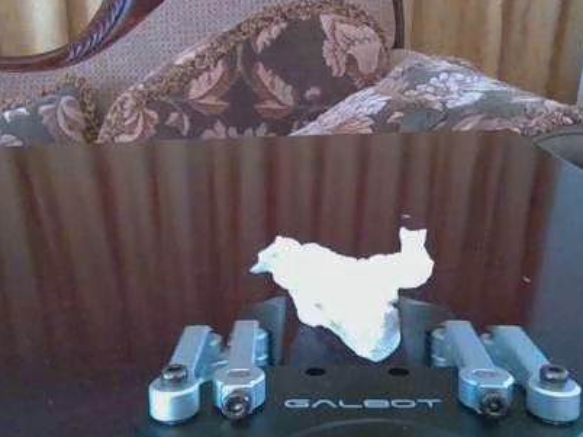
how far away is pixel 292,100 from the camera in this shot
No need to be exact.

1.4 meters

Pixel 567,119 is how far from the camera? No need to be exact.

0.9 meters

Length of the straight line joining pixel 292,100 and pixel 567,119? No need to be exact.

0.7 meters

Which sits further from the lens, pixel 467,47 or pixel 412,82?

pixel 467,47

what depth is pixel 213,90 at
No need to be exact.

1.3 meters

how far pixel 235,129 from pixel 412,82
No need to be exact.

0.4 meters

